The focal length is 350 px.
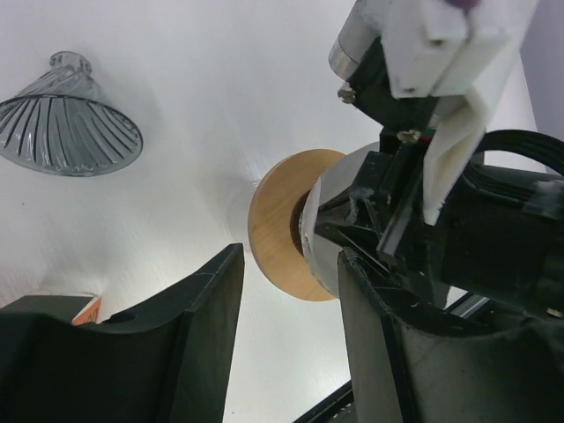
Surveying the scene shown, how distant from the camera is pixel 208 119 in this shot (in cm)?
37.3

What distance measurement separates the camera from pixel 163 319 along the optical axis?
73 mm

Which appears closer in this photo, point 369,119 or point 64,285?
point 64,285

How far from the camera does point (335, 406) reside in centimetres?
45.1

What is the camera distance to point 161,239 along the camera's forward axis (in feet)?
1.17

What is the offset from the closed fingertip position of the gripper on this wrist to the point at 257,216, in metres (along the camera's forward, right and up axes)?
(0.098, -0.022, 0.016)

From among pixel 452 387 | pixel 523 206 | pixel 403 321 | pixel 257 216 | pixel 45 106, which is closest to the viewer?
pixel 452 387

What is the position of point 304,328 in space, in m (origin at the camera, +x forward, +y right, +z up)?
(0.428, 0.022, -0.145)

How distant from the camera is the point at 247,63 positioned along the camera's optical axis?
39.0 cm

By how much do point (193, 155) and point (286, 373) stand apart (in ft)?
0.92

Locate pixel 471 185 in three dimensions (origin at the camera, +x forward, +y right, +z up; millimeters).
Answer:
(134, 72, 10)

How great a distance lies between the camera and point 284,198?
25.4 centimetres

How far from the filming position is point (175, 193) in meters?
0.36

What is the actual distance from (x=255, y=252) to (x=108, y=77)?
23.4 cm

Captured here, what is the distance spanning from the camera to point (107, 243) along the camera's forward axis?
33.5 centimetres

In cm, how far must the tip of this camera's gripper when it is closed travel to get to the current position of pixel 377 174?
5.1

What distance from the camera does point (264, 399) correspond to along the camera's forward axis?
16.06 inches

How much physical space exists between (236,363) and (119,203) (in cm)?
21.8

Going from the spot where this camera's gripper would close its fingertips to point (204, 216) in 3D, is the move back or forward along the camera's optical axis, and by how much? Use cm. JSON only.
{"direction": "forward", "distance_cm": 22.5}

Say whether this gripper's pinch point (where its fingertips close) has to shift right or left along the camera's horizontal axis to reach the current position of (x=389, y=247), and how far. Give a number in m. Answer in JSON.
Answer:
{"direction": "right", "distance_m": 0.035}

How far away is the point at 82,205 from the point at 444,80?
1.114 ft

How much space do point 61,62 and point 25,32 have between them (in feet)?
0.12

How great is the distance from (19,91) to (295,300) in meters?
0.35

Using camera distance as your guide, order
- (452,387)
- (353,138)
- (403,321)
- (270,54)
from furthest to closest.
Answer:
(353,138)
(270,54)
(403,321)
(452,387)

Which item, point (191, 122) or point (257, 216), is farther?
point (191, 122)

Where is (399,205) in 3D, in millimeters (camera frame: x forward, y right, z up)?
(127, 42, 2)

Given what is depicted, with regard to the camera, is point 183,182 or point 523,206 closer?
point 523,206
